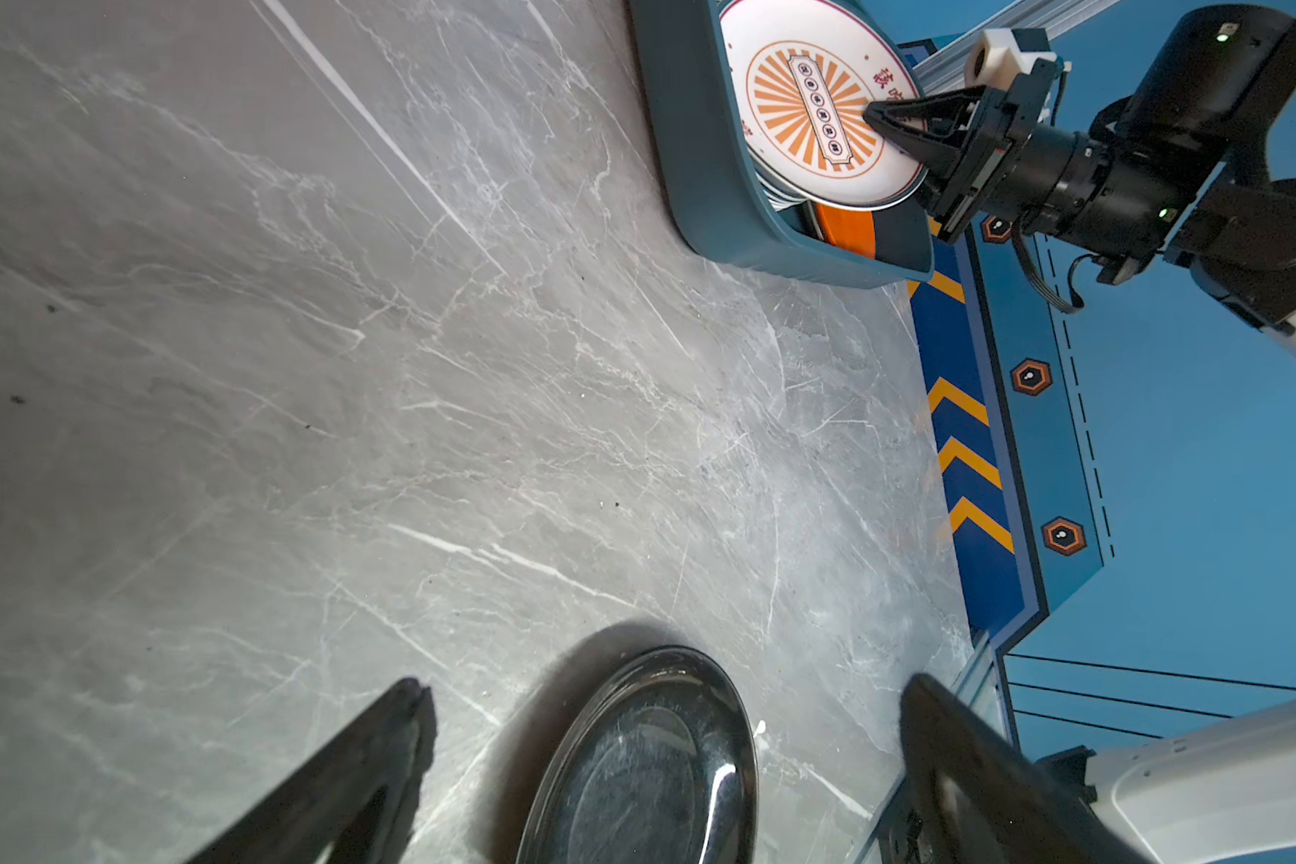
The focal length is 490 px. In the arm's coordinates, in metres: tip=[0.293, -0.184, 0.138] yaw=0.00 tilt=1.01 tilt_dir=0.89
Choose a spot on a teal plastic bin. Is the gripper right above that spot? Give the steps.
Teal plastic bin: pixel (730, 223)
Where the gripper would land: (418, 641)
Error right in the image ≈ 0.131 m
Error up in the image ≈ 0.205 m
Image right, in the arm's axes = (cos(yaw), sin(yaw)) = (cos(0.00), sin(0.00)) = (1.000, 0.000)
Image up, in the arm's axes = (-sin(yaw), cos(yaw)) = (0.000, 1.000)
Move = error right · image right + error up · image up = 0.131 · (1.000, 0.000) + 0.205 · (0.000, 1.000) = (0.131, 0.205) m
Target = tip + move = (0.293, -0.184) + (0.131, 0.205) = (0.424, 0.021) m
Length of the move = √(0.131² + 0.205²) = 0.243 m
Lined up (within 0.02 m)? 0.243 ≥ 0.02, so no
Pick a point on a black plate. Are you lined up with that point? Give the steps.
Black plate: pixel (648, 793)
Where the gripper would land: (418, 641)
Error right in the image ≈ 0.115 m
Error up in the image ≈ -0.076 m
Image right, in the arm's axes = (cos(yaw), sin(yaw)) = (cos(0.00), sin(0.00)) = (1.000, 0.000)
Image up, in the arm's axes = (-sin(yaw), cos(yaw)) = (0.000, 1.000)
Move = error right · image right + error up · image up = 0.115 · (1.000, 0.000) + (-0.076) · (0.000, 1.000) = (0.115, -0.076) m
Target = tip + move = (0.293, -0.184) + (0.115, -0.076) = (0.408, -0.260) m
Length of the move = √(0.115² + (-0.076)²) = 0.138 m
Lined up (within 0.02 m)? 0.138 ≥ 0.02, so no
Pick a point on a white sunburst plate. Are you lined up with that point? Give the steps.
White sunburst plate: pixel (812, 65)
Where the gripper would land: (418, 641)
Error right in the image ≈ 0.207 m
Error up in the image ≈ 0.357 m
Image right, in the arm's axes = (cos(yaw), sin(yaw)) = (cos(0.00), sin(0.00)) = (1.000, 0.000)
Image up, in the arm's axes = (-sin(yaw), cos(yaw)) = (0.000, 1.000)
Move = error right · image right + error up · image up = 0.207 · (1.000, 0.000) + 0.357 · (0.000, 1.000) = (0.207, 0.357) m
Target = tip + move = (0.293, -0.184) + (0.207, 0.357) = (0.500, 0.173) m
Length of the move = √(0.207² + 0.357²) = 0.413 m
Lined up (within 0.02 m)? 0.413 ≥ 0.02, so no
